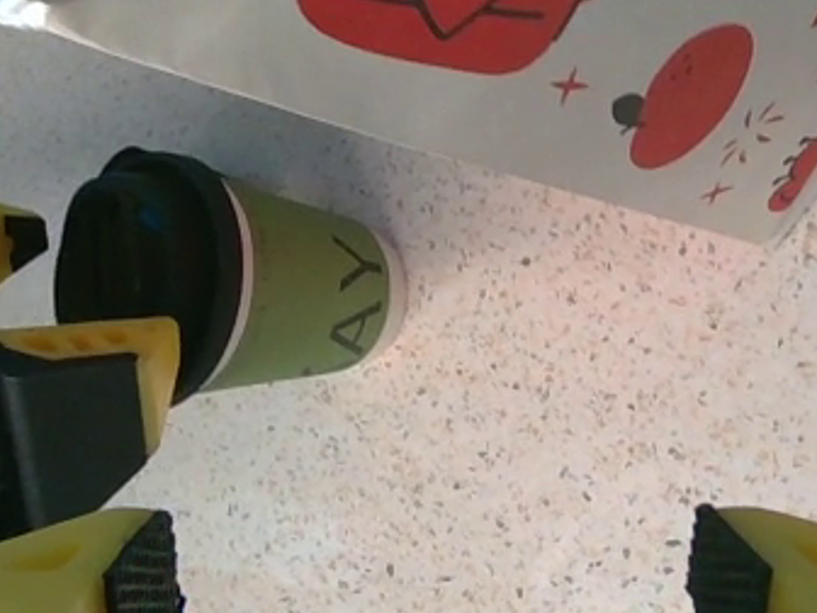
- Is the coffee still farther away than 50 cm along the line the tool tip is pointing? Return JSON.
- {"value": false}
- How should I move, left or right, to get my gripper in line with the coffee? Return JSON.
- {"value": "left"}
